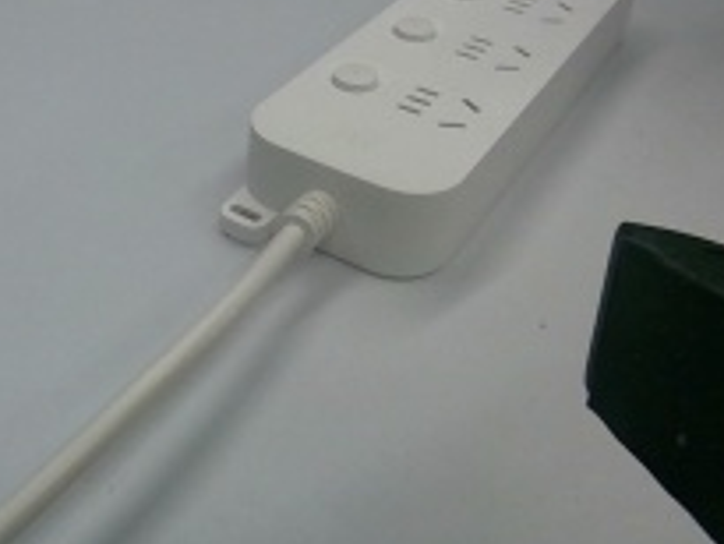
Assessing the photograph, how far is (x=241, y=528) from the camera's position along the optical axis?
0.542 ft

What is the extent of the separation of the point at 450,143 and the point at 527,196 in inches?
1.91

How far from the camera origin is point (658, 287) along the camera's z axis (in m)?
0.094

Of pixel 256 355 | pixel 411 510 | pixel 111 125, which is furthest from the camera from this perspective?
pixel 111 125

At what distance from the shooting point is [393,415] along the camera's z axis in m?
0.194

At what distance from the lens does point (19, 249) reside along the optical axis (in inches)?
8.84

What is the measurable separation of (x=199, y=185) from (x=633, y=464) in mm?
154

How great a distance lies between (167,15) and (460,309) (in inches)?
8.43

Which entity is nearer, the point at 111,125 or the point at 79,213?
the point at 79,213

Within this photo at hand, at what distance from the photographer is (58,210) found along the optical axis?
0.787 feet

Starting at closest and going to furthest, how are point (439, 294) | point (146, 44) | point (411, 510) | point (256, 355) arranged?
point (411, 510), point (256, 355), point (439, 294), point (146, 44)

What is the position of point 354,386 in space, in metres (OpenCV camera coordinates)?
(-0.002, 0.029, 0.199)

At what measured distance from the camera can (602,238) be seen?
0.836 feet

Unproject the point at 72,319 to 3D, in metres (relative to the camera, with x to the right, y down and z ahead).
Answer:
(-0.081, 0.013, 0.205)

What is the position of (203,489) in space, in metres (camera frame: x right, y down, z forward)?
(-0.036, 0.050, 0.171)

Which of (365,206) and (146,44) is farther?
(146,44)

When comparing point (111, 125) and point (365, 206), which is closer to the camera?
point (365, 206)

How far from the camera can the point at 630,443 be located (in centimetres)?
10.0

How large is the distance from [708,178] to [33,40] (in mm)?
272

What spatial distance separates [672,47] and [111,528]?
1.018 ft

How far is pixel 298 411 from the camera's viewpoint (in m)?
0.191

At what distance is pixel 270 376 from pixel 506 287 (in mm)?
77

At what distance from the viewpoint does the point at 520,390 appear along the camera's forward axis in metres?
0.204
